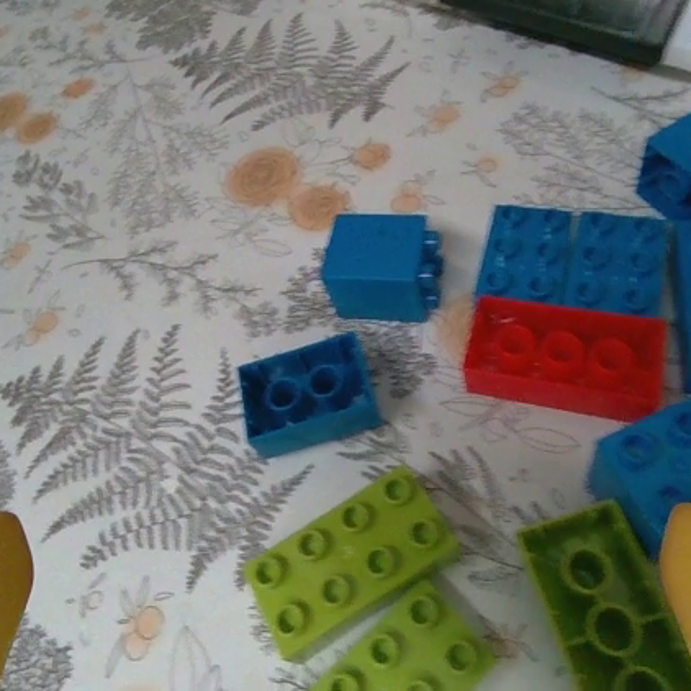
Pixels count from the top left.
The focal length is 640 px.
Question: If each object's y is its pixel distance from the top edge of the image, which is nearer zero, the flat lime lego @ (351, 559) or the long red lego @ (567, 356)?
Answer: the long red lego

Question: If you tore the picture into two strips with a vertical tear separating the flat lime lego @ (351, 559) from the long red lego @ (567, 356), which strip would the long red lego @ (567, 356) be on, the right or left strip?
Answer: right

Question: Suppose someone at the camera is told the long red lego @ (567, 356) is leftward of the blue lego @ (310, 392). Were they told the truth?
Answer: no

